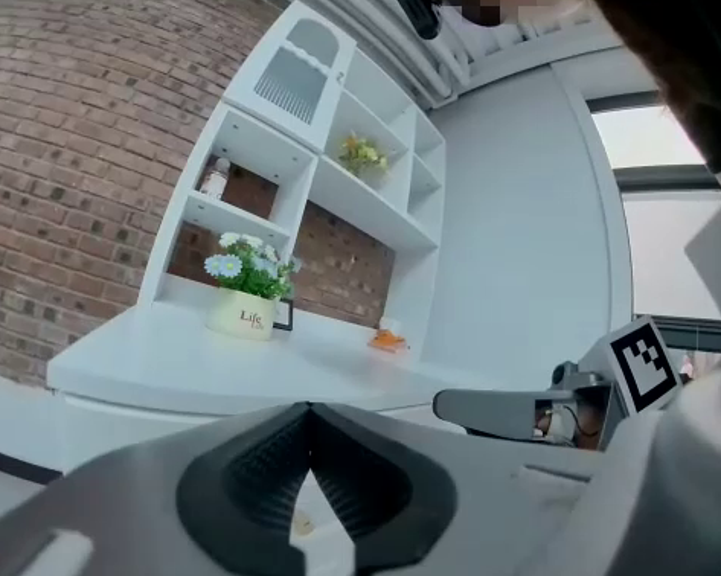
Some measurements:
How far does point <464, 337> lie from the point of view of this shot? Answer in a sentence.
Its depth is about 1147 millimeters.
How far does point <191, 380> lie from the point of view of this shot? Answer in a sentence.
Its depth is about 124 millimeters.
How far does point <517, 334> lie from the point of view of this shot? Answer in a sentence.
Its depth is about 992 millimeters.
